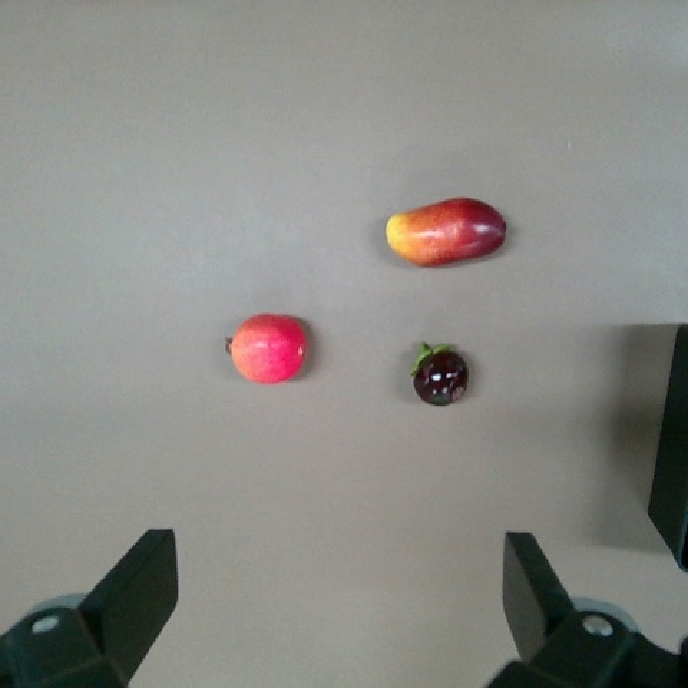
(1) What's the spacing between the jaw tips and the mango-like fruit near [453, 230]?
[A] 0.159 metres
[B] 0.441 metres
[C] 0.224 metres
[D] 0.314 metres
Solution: B
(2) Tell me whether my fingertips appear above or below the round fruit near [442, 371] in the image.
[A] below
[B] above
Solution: A
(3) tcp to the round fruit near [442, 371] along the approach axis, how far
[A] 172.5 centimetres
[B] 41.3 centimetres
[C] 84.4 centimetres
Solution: B
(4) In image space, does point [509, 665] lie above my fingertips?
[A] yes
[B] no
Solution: B
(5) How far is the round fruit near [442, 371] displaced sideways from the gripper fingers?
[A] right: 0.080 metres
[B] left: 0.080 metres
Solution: A
